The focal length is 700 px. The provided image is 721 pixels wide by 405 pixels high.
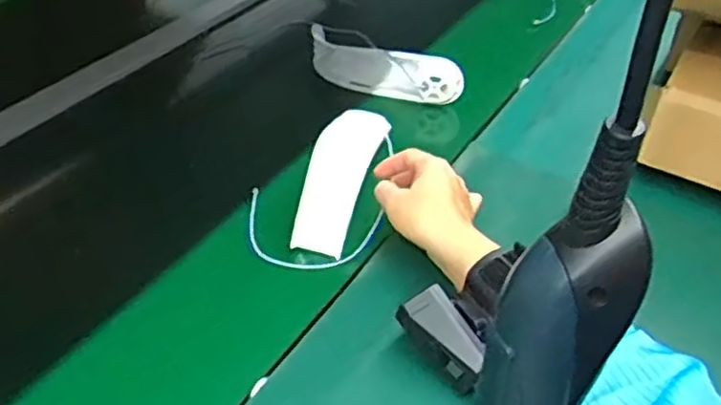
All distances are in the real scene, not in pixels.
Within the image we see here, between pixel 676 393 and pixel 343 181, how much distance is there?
1.386 feet

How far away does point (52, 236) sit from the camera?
113.0 cm

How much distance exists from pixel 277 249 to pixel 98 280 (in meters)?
0.69

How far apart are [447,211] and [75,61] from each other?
0.88 metres

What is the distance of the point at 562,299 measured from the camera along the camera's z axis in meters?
0.21

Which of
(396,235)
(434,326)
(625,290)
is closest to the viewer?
(625,290)

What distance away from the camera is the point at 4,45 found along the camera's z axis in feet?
3.61

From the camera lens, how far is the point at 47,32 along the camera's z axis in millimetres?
1130

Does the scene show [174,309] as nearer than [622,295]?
No

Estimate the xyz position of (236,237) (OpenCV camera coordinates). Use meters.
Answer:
(-0.104, 0.029, 0.591)

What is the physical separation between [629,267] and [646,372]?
21.8cm

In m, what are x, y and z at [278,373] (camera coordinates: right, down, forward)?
(-0.057, 0.119, 0.489)

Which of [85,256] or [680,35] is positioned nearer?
[680,35]

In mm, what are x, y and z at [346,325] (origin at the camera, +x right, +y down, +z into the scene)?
(-10, 91, 517)

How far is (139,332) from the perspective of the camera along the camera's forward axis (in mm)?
556

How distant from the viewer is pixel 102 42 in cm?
117.6

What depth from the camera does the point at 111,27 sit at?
3.846 ft

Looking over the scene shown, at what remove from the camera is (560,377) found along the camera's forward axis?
0.23 metres

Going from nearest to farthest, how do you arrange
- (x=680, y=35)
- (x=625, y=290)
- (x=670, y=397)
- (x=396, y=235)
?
(x=625, y=290) < (x=670, y=397) < (x=396, y=235) < (x=680, y=35)

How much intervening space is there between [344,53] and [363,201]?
249 millimetres

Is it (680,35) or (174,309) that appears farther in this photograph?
(680,35)

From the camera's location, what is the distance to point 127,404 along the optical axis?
541 millimetres
